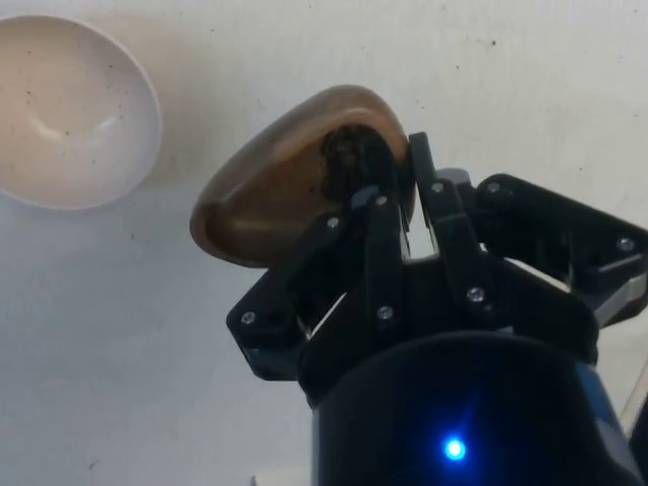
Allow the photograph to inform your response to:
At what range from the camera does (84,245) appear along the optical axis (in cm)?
46.6

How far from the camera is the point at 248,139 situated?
1.461ft

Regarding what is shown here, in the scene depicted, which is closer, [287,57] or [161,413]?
[287,57]

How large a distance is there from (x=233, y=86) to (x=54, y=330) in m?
0.248

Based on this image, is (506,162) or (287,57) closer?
(287,57)

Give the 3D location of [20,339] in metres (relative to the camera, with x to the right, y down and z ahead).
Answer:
(-0.245, 0.069, 0.499)

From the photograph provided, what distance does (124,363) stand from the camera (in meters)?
0.530

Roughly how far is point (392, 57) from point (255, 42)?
0.095 m

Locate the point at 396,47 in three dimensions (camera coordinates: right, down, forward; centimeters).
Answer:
(4.9, -14.3, 42.9)

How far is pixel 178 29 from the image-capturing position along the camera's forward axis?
40.0 cm

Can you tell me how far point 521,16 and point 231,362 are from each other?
0.362 m

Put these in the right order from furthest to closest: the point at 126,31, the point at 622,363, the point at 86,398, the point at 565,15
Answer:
the point at 622,363, the point at 86,398, the point at 565,15, the point at 126,31

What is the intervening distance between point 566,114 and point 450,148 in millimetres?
93

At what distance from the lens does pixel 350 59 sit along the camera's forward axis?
42.8 centimetres

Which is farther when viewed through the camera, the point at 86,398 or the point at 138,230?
the point at 86,398

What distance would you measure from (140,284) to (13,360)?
12.6 centimetres

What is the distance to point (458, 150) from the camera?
0.479m

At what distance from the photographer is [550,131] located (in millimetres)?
484

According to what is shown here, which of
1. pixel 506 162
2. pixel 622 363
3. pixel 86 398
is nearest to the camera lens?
pixel 506 162

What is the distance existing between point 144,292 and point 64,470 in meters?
0.215

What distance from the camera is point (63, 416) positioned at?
0.548 metres

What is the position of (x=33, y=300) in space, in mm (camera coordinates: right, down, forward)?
(-227, 36, 483)

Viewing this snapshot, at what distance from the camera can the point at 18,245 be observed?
45.7 cm
